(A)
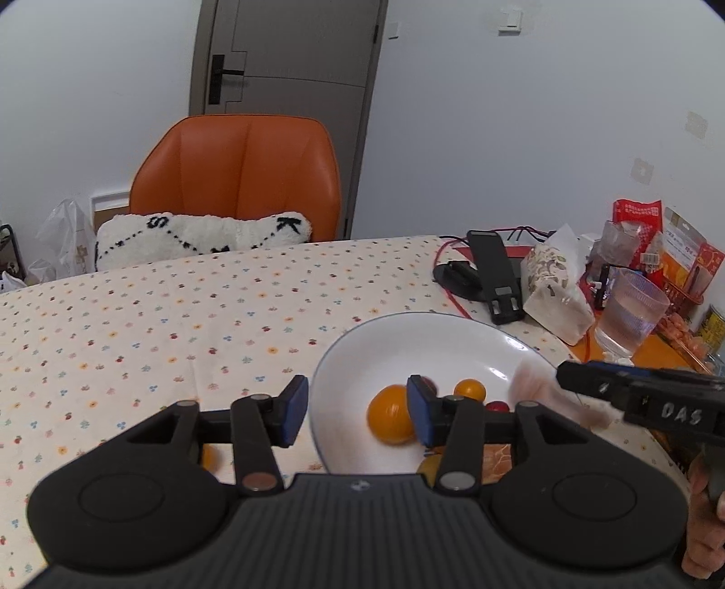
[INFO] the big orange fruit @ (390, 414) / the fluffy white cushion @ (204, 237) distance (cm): 54.8
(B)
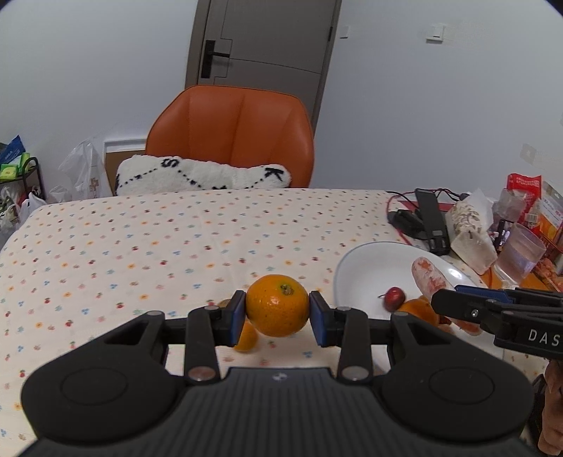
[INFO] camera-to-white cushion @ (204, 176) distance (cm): 63.6
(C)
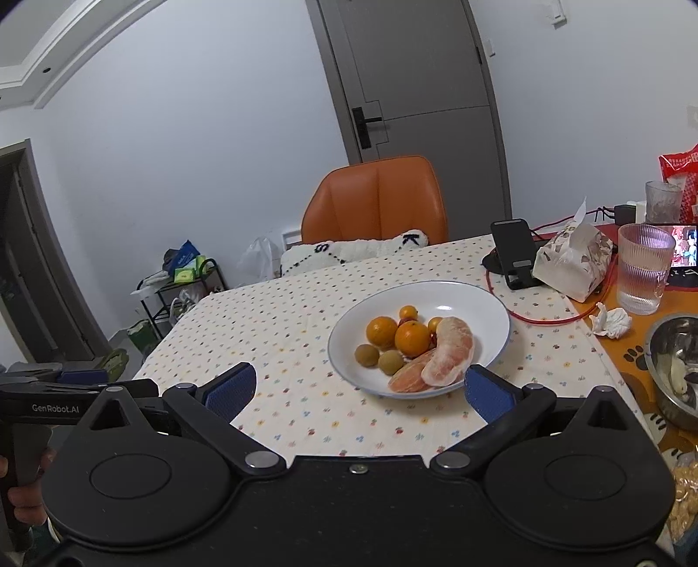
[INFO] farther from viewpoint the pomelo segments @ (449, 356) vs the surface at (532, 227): surface at (532, 227)
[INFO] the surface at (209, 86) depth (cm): 152.3
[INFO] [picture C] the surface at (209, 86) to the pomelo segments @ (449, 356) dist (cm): 201.3
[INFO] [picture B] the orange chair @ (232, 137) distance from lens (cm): 72.0
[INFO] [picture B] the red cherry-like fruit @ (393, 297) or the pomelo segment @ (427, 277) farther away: red cherry-like fruit
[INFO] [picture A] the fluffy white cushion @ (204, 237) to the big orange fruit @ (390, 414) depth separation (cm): 39.9
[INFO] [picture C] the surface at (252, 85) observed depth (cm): 153.2
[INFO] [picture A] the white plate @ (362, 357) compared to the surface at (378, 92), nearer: white plate @ (362, 357)
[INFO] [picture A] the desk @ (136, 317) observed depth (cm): 28.3
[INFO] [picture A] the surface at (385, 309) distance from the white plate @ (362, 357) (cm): 11.2
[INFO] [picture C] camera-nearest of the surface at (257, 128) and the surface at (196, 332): surface at (196, 332)
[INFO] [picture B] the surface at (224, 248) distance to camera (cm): 30.6
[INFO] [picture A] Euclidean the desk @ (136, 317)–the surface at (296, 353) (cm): 17.0
